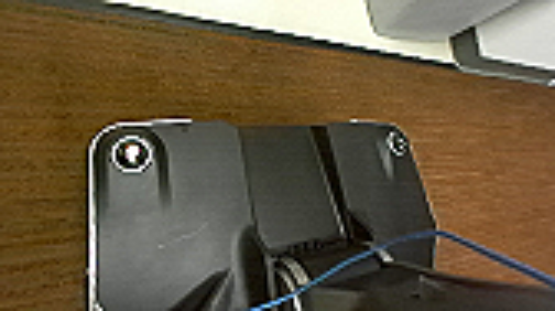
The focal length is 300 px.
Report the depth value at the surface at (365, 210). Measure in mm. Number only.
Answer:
589
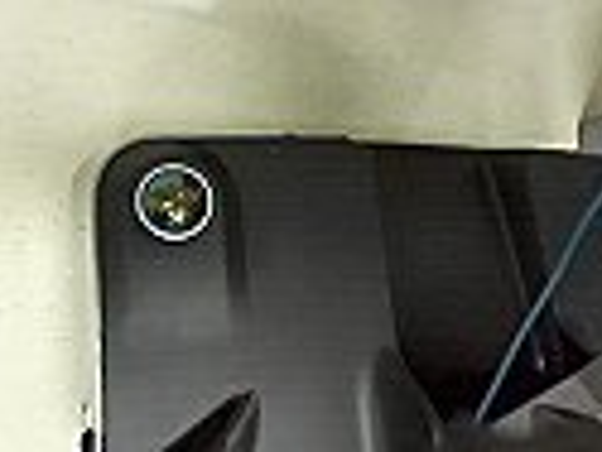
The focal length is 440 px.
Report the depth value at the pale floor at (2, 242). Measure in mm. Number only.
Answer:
529
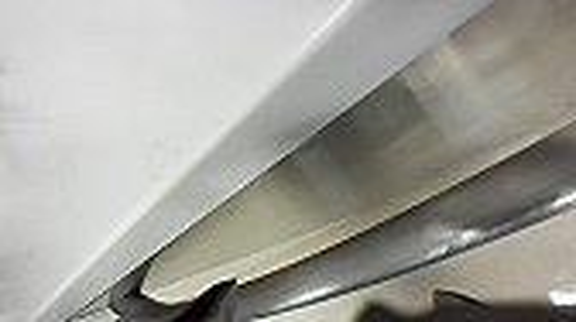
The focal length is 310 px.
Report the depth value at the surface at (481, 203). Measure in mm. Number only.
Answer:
136
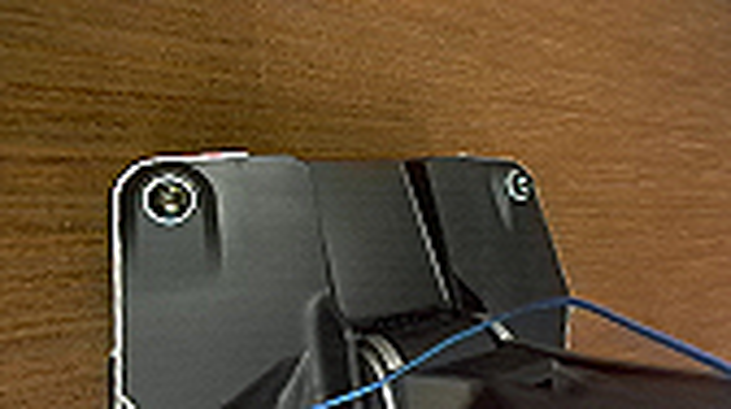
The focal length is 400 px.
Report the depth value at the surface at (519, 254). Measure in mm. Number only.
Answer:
650
